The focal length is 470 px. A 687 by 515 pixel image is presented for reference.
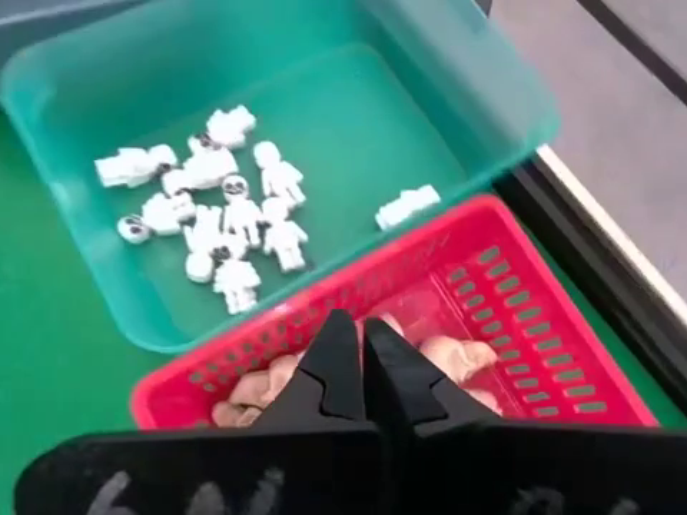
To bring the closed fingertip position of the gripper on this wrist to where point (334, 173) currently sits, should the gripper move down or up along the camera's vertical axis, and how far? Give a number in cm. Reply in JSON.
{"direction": "up", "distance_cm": 6.3}

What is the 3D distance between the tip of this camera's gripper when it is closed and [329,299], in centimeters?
6.7

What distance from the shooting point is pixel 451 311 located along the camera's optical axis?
0.735 feet

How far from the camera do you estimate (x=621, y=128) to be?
1.317 metres

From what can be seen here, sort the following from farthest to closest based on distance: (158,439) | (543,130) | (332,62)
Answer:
(332,62)
(543,130)
(158,439)

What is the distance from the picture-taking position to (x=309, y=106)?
254 mm

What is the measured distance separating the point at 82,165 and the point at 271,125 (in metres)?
0.095

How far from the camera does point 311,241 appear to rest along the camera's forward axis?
0.757ft

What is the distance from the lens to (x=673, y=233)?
122.9 cm

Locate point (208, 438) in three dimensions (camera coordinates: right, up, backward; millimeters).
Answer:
(-11, -14, -36)

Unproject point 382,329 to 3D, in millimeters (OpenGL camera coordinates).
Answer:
(8, -15, -97)

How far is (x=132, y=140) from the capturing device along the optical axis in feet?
0.733

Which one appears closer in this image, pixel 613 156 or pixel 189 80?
pixel 189 80

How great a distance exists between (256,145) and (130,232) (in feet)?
0.253

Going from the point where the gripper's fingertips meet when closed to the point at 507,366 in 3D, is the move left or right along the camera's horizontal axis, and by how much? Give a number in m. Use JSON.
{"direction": "right", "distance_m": 0.069}

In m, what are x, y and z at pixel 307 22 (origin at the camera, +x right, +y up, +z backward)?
(-0.019, 0.120, -0.235)

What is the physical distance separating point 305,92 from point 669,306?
0.696 ft

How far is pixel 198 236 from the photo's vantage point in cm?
21.4

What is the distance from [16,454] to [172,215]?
0.121 meters

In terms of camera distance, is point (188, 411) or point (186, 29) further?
point (186, 29)

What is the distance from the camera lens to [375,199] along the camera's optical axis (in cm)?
24.5

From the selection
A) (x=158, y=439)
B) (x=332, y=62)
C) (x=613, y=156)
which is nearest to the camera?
(x=158, y=439)

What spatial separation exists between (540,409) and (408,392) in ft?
0.519

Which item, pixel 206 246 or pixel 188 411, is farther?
pixel 206 246

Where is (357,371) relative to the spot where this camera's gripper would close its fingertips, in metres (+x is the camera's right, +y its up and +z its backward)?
(-0.001, -0.001, 0.030)

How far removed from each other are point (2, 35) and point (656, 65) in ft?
5.528

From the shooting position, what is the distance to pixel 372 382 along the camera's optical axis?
0.084 m
